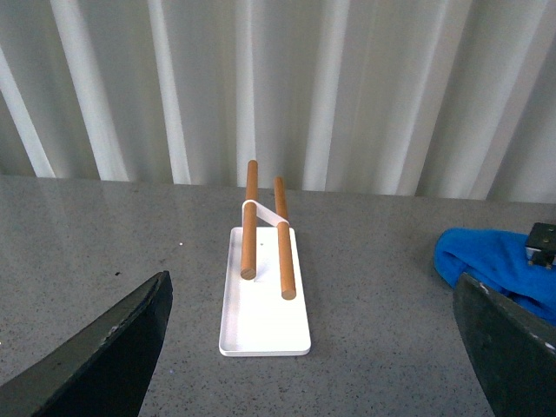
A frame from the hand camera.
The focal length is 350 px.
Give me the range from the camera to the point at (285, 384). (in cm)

I'd say 35.8 cm.

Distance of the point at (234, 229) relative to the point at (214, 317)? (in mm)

Approximately 186 mm.

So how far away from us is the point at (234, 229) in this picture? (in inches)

About 23.2 in from the camera.

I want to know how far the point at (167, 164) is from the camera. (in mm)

Maybe 763 mm.

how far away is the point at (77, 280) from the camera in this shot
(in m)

Looks like 0.483 m.

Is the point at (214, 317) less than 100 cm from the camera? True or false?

true

